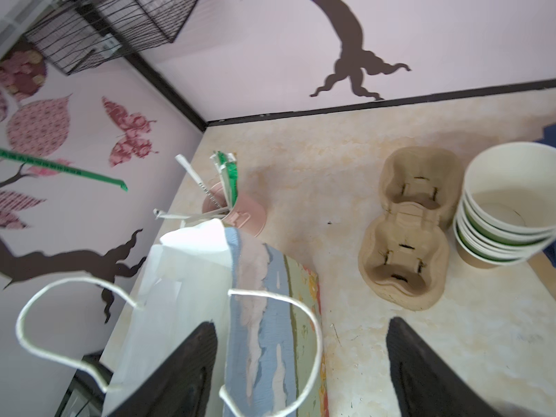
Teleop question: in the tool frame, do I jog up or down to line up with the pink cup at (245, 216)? down
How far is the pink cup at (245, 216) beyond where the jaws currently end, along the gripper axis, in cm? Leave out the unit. 36.6
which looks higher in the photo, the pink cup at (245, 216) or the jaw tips the pink cup at (245, 216)
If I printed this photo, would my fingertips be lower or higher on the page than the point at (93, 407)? higher
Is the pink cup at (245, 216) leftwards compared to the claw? yep
